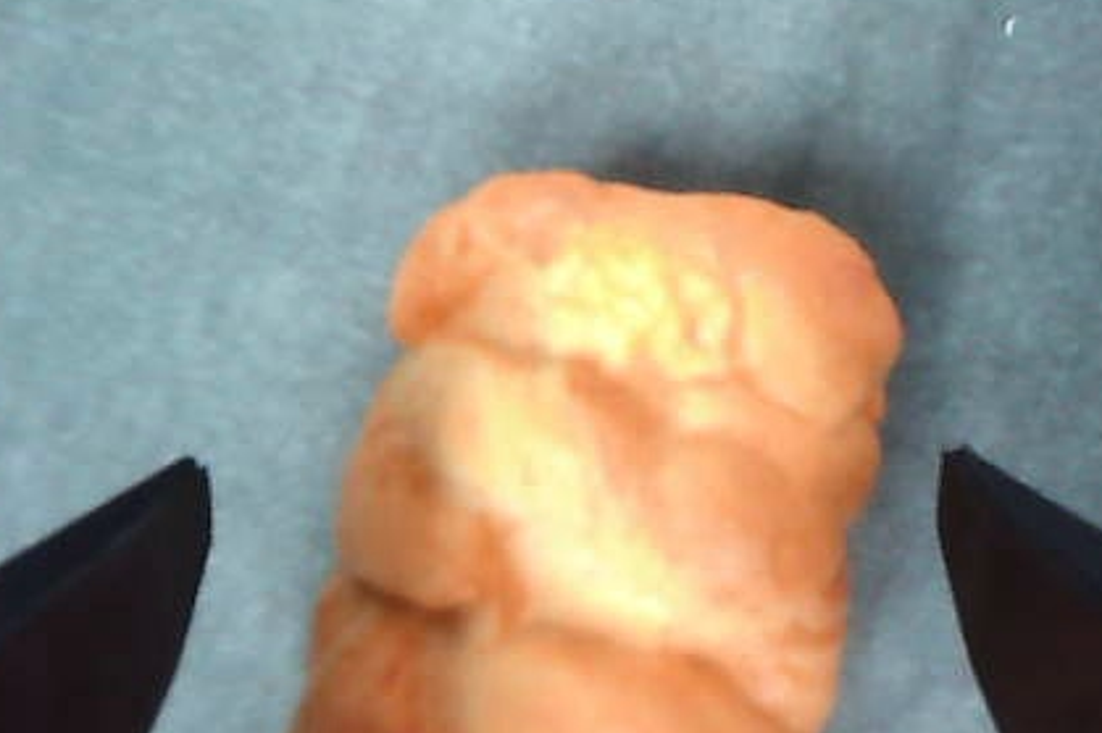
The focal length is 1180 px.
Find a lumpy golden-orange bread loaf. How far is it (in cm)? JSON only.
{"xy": [608, 513], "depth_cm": 11.3}
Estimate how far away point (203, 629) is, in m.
0.159
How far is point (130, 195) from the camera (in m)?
0.170
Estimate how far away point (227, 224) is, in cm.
16.7
